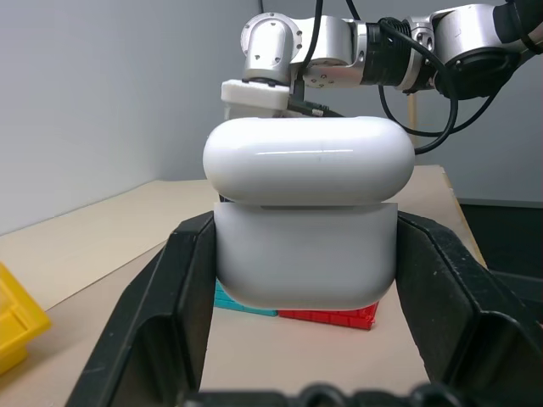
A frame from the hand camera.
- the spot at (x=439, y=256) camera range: 6.9 cm
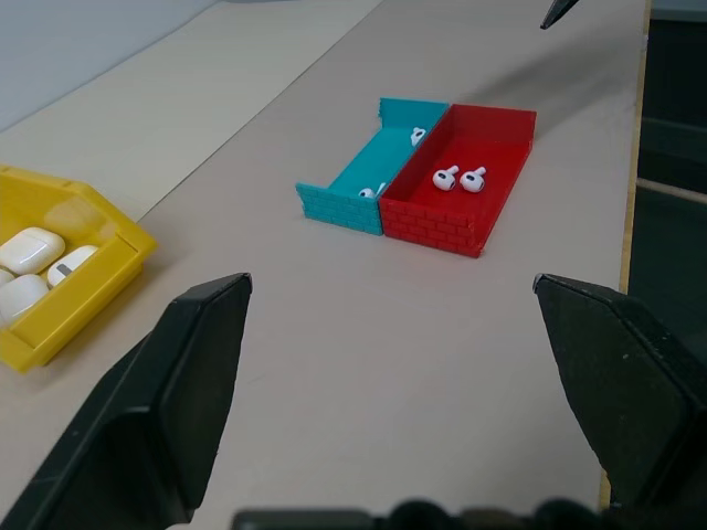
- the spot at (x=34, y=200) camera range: 34.3 cm
